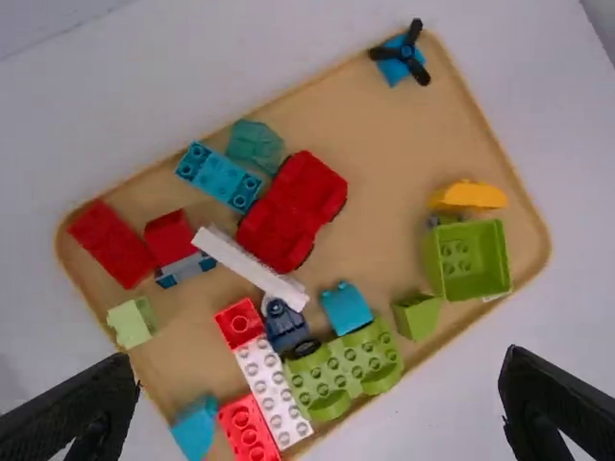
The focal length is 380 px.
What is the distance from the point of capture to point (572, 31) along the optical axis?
1.326 feet

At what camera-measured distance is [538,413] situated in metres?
0.08

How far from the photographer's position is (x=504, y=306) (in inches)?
14.59

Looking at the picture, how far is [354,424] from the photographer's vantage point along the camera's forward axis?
13.24 inches

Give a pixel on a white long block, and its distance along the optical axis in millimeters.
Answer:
(248, 266), 284 millimeters

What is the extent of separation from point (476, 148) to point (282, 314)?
0.25 m

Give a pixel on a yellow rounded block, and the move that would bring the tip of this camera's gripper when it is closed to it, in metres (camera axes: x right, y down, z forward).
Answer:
(469, 196), offset (0.136, -0.068, 0.238)

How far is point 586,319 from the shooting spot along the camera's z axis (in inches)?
15.24

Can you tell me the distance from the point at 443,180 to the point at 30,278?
0.37 metres

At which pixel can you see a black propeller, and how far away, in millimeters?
(413, 64), 334 millimeters

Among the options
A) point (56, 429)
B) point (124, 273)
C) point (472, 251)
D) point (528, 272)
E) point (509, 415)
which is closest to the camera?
point (56, 429)

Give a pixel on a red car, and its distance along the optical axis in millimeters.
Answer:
(291,210), 306 millimeters

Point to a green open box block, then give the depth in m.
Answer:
[469,259], 0.333 m

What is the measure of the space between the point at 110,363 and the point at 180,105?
286mm

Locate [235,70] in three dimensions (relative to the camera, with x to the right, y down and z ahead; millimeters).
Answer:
(-71, -146, 334)

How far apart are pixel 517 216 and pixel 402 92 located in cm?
16.8

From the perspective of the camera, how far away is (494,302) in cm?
36.3

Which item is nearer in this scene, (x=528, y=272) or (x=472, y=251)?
(x=472, y=251)

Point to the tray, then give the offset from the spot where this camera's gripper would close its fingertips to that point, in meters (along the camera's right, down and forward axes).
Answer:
[385,143], offset (0.065, -0.120, 0.258)

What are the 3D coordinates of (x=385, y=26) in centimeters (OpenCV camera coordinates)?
(6.8, -20.2, 36.2)

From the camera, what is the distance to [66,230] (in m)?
0.28

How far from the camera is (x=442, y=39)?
1.226 ft

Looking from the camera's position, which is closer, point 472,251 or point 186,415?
point 186,415
